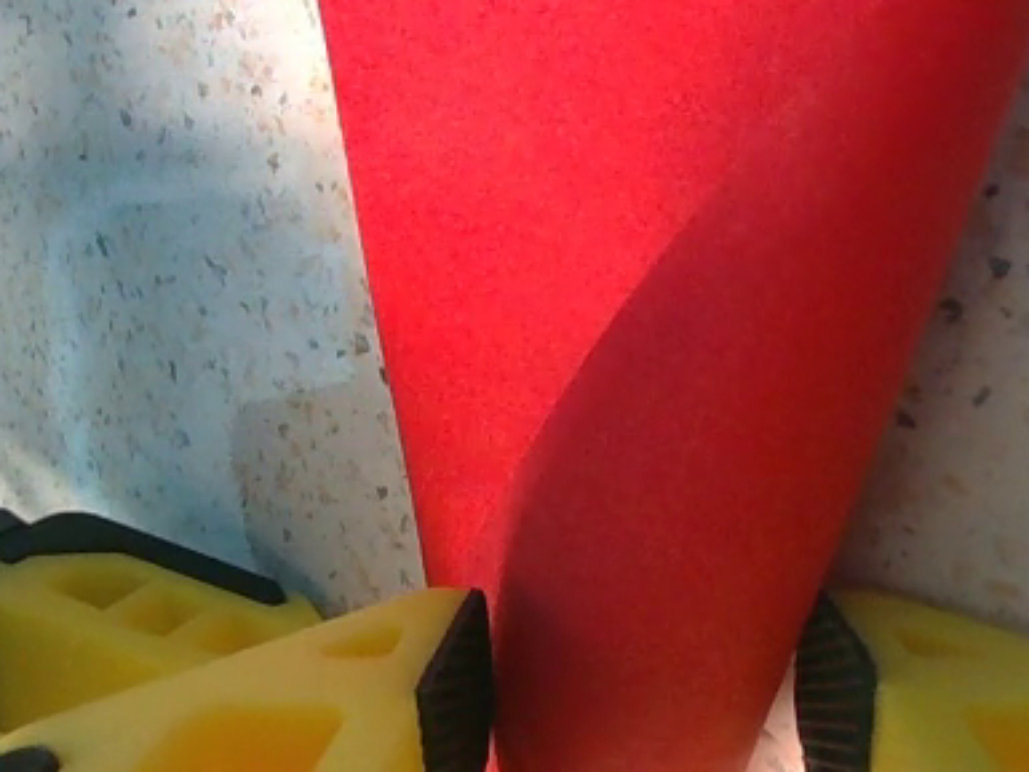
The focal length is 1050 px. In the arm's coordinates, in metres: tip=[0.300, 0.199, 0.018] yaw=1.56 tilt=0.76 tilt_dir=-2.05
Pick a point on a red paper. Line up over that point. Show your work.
Red paper: at (674, 70)
Where the gripper would land: (644, 642)
Offset right in the image ≈ -0.001 m
Offset up in the image ≈ 0.050 m
Image right, in the arm's axes = (cos(yaw), sin(yaw)) = (cos(1.56), sin(1.56)) = (0.011, 1.000)
Image up, in the arm's axes = (-sin(yaw), cos(yaw)) = (-1.000, 0.011)
Move = offset right × image right + offset up × image up = -0.001 × (0.011, 1.000) + 0.050 × (-1.000, 0.011) = (-0.050, 0.000) m
Target = tip + move = (0.300, 0.199) + (-0.050, 0.000) = (0.250, 0.199) m
Distance to move = √((-0.050)² + 0.000²) = 0.050 m
Lined up already (within 0.02 m)? 0.050 ≥ 0.02, so no
